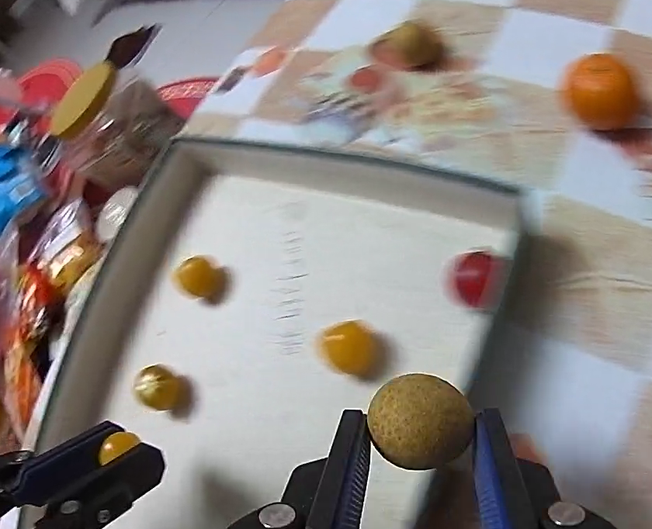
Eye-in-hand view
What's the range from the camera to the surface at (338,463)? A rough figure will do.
about 9cm
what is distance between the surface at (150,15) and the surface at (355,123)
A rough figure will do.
about 215cm
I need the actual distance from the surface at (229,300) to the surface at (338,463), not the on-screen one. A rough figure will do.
about 16cm
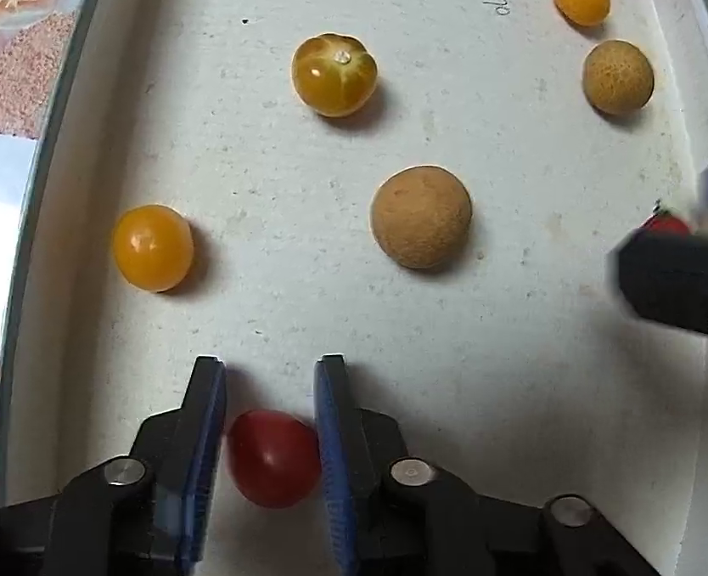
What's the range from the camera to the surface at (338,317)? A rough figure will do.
about 14cm
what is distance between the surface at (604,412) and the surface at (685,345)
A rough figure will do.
about 4cm
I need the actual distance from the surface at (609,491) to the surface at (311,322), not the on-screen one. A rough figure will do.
about 11cm
